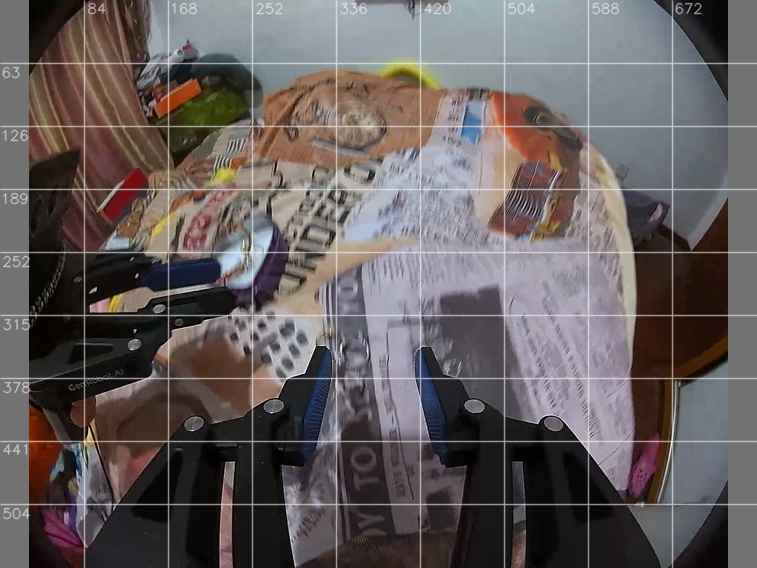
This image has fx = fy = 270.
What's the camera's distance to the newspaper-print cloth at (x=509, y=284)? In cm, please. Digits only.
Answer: 21.0
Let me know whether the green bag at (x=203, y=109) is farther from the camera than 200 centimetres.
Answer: No.
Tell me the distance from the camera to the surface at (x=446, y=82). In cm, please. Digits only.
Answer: 95.0
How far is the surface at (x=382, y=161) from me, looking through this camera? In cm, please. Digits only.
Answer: 33.7
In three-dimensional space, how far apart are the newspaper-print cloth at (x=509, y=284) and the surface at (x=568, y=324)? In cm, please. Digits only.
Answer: 6.7
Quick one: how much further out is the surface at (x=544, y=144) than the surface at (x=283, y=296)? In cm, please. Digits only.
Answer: 12.2
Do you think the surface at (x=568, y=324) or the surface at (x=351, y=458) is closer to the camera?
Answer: surface at (x=351, y=458)
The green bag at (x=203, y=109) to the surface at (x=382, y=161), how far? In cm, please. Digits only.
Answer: 144.7
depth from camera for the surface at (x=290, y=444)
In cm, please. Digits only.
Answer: 6.5
